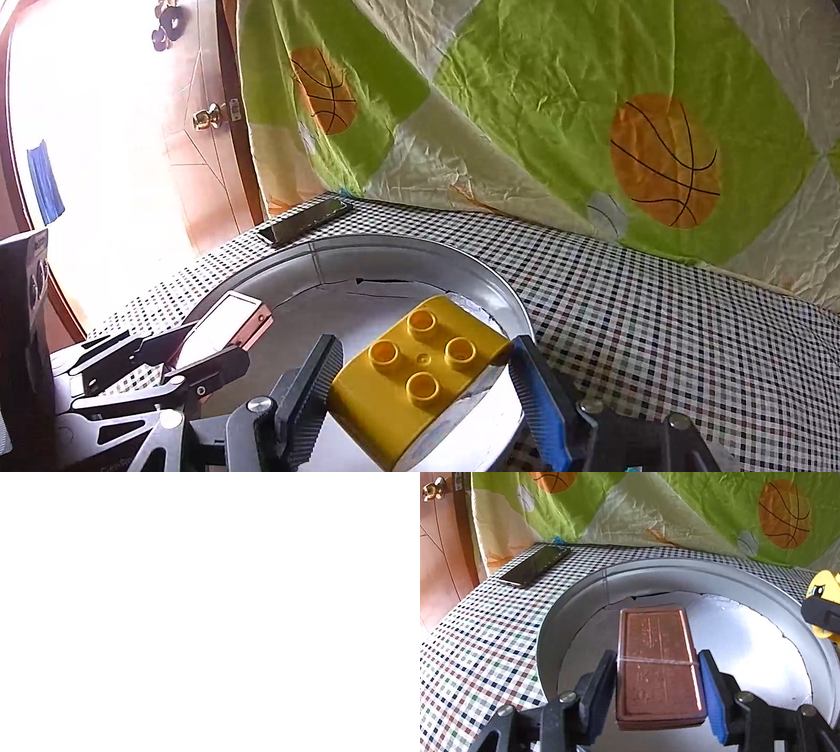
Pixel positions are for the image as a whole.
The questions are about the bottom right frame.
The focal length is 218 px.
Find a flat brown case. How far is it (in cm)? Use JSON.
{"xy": [658, 660], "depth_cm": 10.9}
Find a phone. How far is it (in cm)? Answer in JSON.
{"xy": [535, 566], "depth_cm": 35.9}
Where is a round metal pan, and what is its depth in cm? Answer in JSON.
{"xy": [578, 614], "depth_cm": 22.7}
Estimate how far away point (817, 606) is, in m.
0.11
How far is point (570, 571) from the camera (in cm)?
36.3
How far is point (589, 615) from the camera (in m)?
0.25
